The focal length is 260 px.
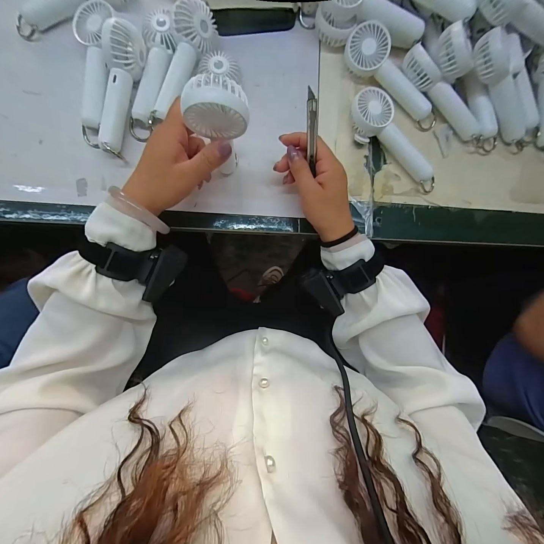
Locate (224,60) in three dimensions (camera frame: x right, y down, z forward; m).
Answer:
(-0.061, -0.270, 0.329)

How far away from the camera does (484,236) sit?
0.38 meters

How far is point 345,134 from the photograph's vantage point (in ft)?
1.20

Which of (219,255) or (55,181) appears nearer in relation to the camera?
(55,181)

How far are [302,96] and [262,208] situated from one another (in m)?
0.17

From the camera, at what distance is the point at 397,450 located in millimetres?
200

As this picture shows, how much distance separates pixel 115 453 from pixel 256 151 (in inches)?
13.94

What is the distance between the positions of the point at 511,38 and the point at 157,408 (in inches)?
23.53

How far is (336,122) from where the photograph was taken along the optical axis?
1.197 ft

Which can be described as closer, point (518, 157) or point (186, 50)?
point (186, 50)

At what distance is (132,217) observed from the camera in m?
0.26

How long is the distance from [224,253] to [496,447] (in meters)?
1.40

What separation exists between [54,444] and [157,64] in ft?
1.36

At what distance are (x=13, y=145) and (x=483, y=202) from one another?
0.64 meters

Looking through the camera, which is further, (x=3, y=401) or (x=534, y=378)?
(x=534, y=378)

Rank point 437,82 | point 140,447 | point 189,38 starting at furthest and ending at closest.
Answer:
point 437,82
point 189,38
point 140,447

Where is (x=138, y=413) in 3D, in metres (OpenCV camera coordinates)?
(-0.100, 0.106, 0.193)

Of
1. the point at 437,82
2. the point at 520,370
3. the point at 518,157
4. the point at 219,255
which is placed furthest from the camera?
the point at 219,255

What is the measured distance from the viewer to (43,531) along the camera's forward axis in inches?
4.96

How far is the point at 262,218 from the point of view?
0.35m

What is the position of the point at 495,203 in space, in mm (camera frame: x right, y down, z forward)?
(330, -102, 380)

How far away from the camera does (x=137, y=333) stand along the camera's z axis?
0.33 m

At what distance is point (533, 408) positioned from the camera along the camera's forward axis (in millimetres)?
432
